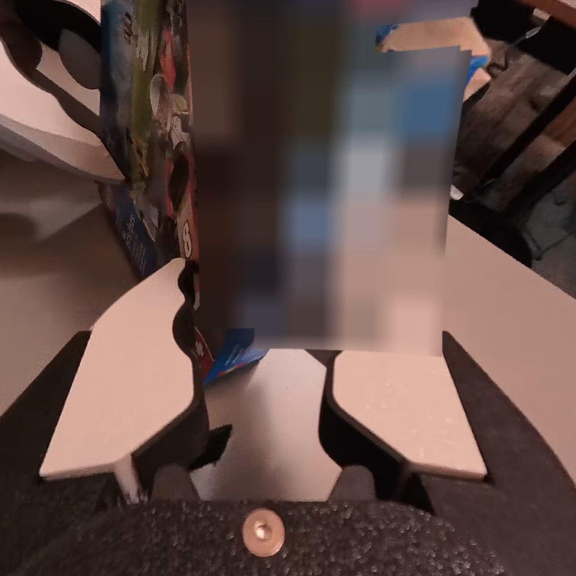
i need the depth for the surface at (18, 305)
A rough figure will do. Somewhere near 18cm.
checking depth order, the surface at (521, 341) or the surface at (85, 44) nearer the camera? Closer: the surface at (85, 44)
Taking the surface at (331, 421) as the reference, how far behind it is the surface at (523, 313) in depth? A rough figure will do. The surface at (523, 313) is farther by 20cm.
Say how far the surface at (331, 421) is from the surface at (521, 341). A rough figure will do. Close to 24cm.
